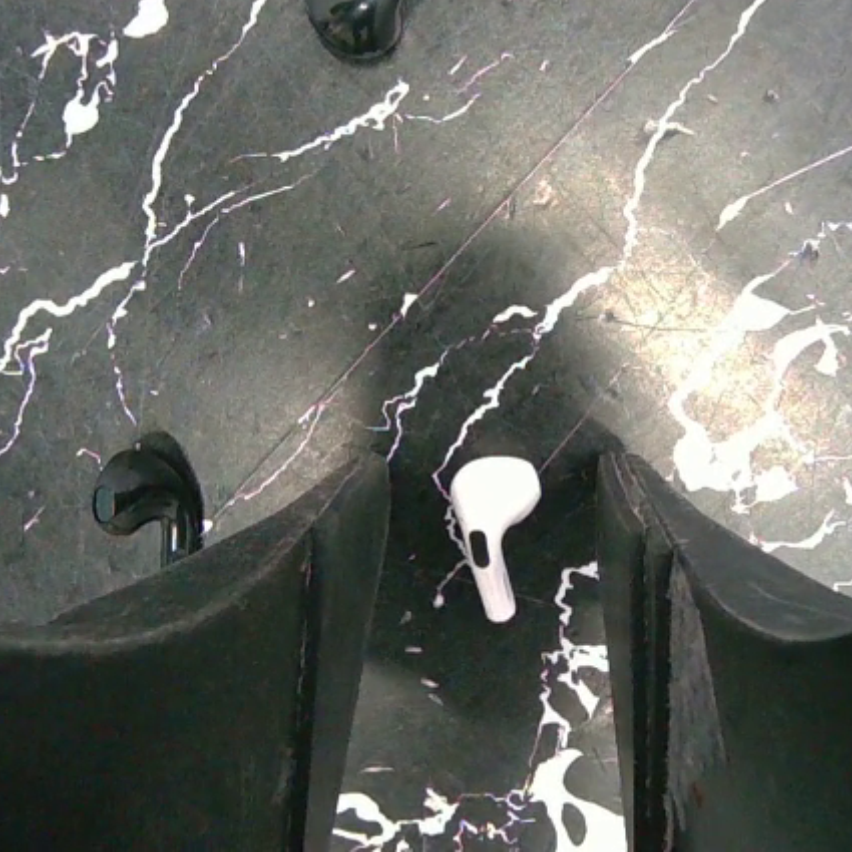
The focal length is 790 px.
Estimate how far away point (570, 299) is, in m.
0.150
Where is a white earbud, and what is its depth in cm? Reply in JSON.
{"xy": [496, 492], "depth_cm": 14.4}
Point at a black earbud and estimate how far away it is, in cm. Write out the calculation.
Position in the image: (147, 482)
Edges: (104, 530), (195, 480)
Span in pixels = √((195 − 104)² + (530 − 480)²) = 104 px
True span ≈ 1.8 cm
Distance from the camera = focal length × true span / span in pixels = 790 × 1.8 / 104 = 13.7 cm
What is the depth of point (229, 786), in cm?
6.7
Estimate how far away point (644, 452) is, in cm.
15.3
